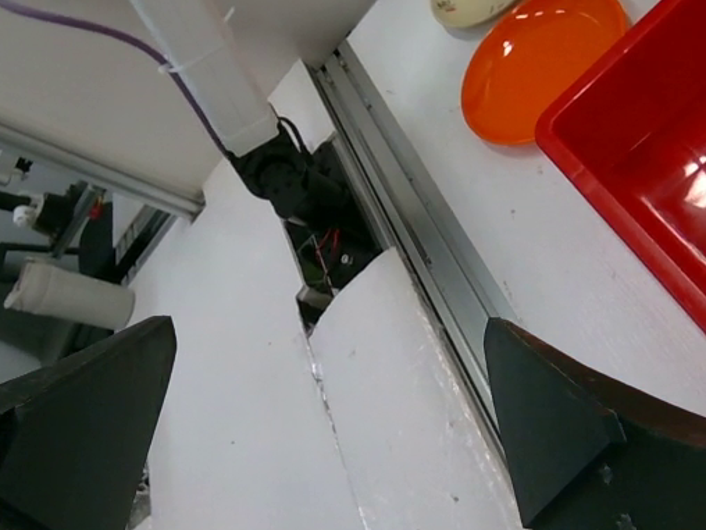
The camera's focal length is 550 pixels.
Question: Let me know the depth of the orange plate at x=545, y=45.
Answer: 0.473 meters

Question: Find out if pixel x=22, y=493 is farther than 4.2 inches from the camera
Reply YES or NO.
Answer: NO

